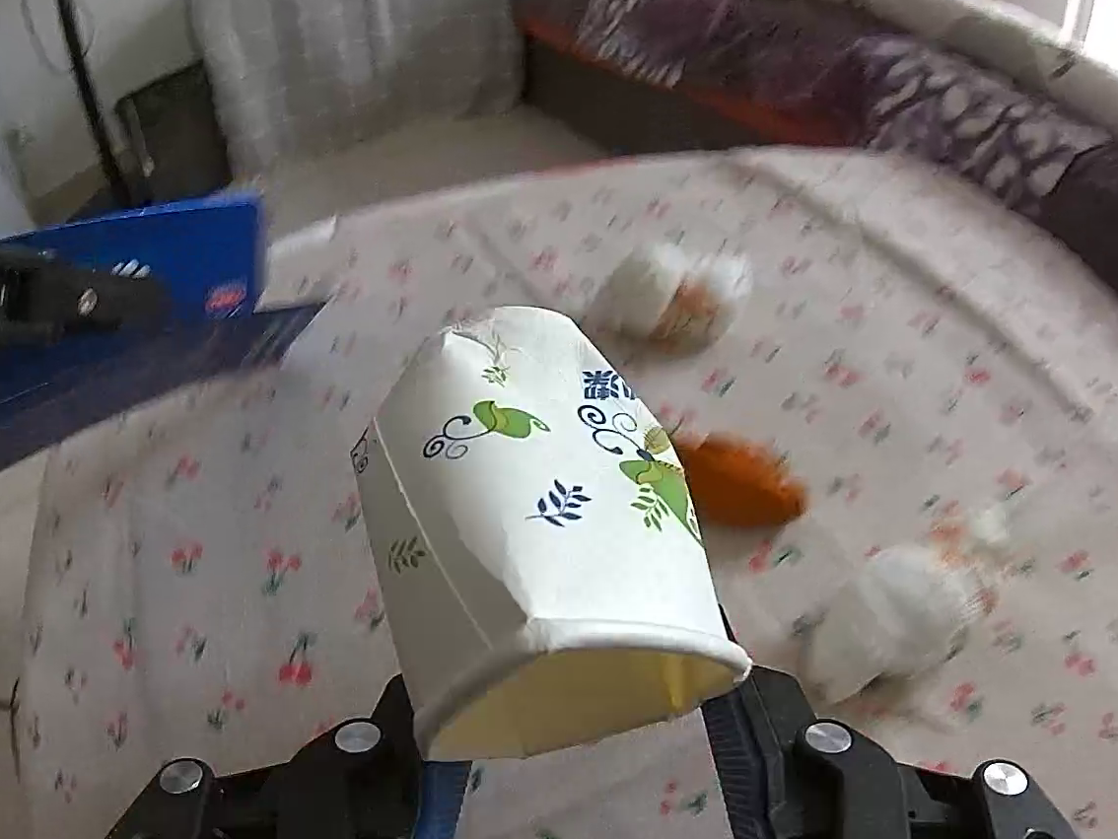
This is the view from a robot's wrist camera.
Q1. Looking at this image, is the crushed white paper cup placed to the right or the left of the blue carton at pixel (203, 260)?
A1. right

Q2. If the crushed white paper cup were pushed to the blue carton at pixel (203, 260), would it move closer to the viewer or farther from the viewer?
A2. farther

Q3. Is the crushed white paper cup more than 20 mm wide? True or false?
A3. true

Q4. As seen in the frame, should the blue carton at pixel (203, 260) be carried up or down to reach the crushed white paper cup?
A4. down

